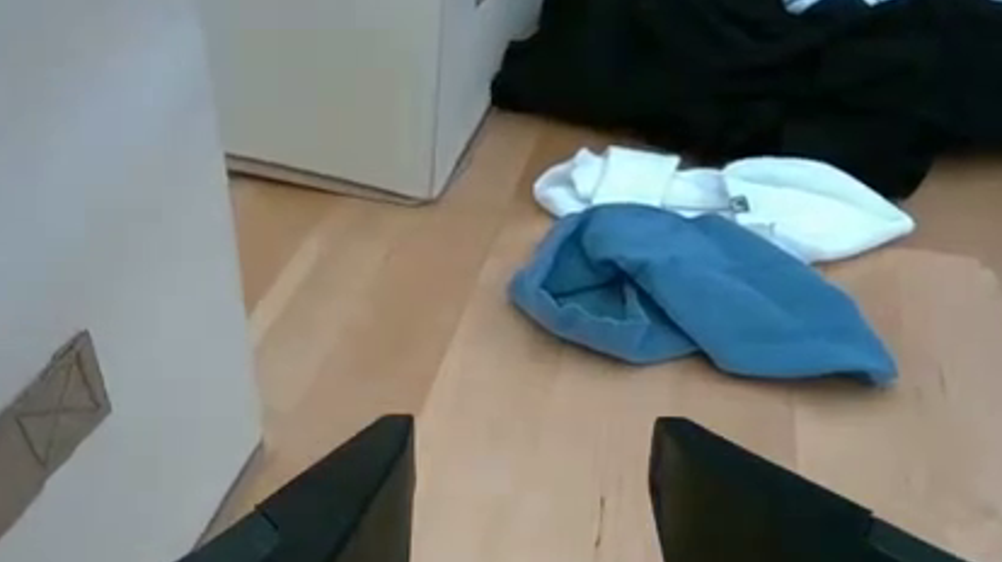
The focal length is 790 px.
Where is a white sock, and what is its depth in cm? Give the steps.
Position in the image: (749, 192)
Opposite edges: (554, 165), (911, 230)
Size in pixels = sqrt((911 - 554)^2 + (230 - 165)^2) = 363 px
Real size ≈ 18.4 cm
Depth = focal length * real size / size in pixels = 790 * 18.4 / 363 = 40.0 cm
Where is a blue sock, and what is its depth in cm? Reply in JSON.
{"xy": [712, 296], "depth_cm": 33.2}
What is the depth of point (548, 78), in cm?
49.6
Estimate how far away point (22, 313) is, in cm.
15.8
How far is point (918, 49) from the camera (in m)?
0.45
